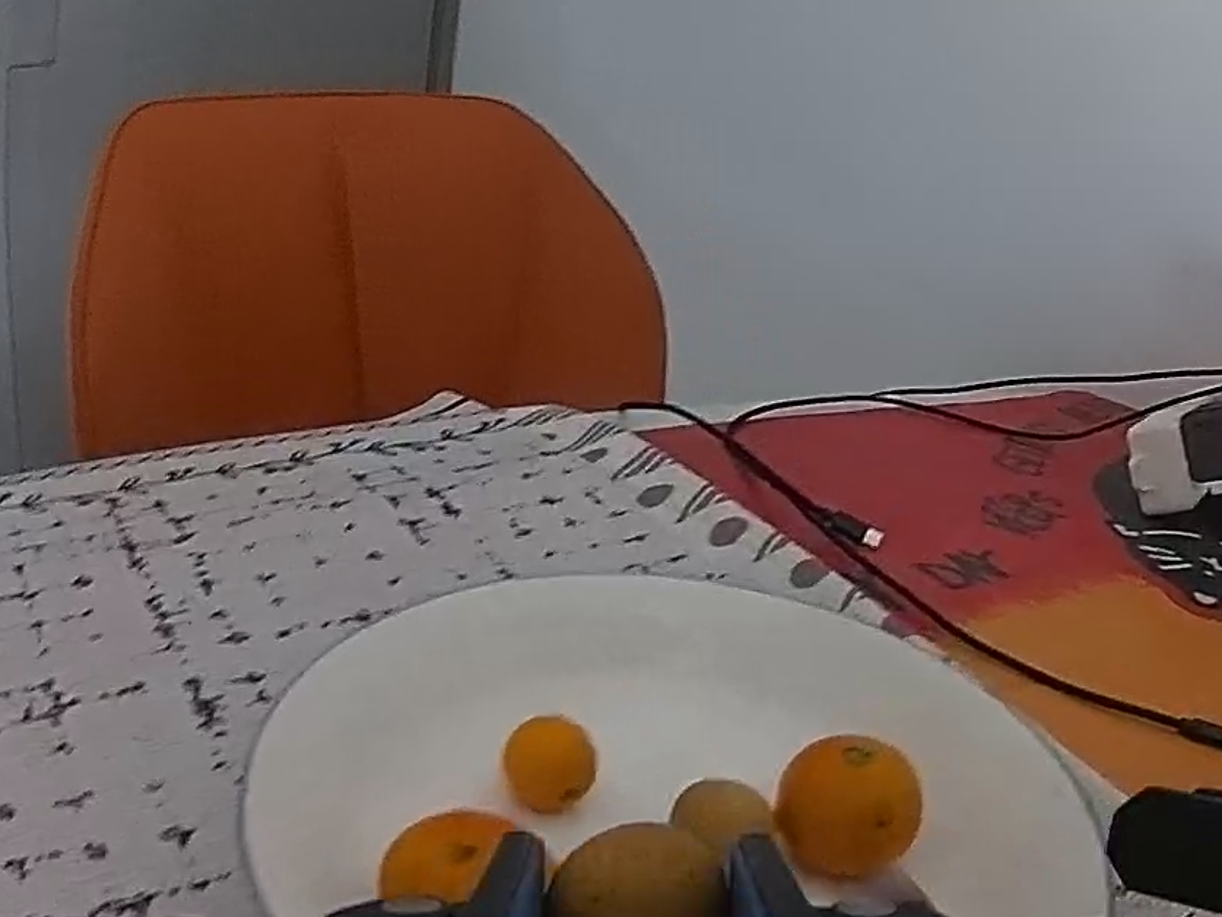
how wide would u say the small orange at (844, 796) is
(in mm) Answer in a sentence. From the image, the width of the small orange at (844, 796) is estimated at 37 mm.
Need to know the nearer one: the yellow-green round fruit at (641, 894) or the plate at (682, 676). Answer in a sentence. Of the yellow-green round fruit at (641, 894) and the plate at (682, 676), nearest the camera position is the yellow-green round fruit.
How far back from the lens is the small orange at (844, 796)? (in mm) Answer in a sentence. Along the camera's viewing axis, the small orange at (844, 796) is 264 mm out.
